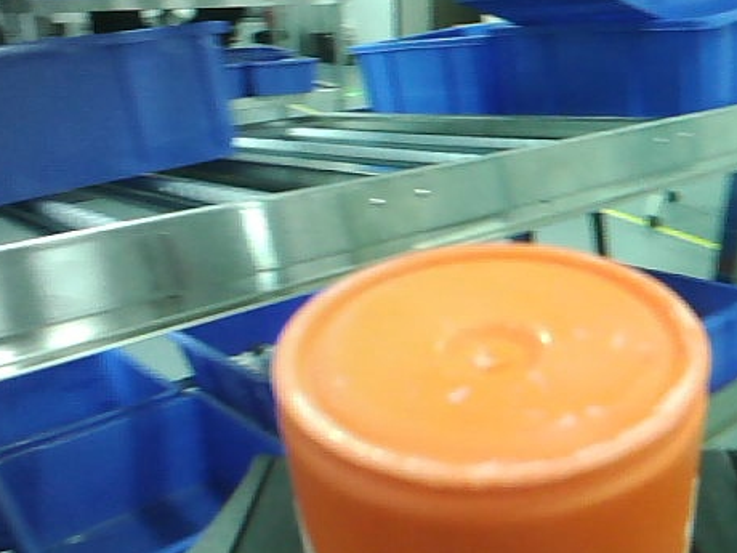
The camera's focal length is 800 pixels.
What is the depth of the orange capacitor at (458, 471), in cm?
8.0
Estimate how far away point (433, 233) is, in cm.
85.9
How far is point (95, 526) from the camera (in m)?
1.702
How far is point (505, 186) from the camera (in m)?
0.891
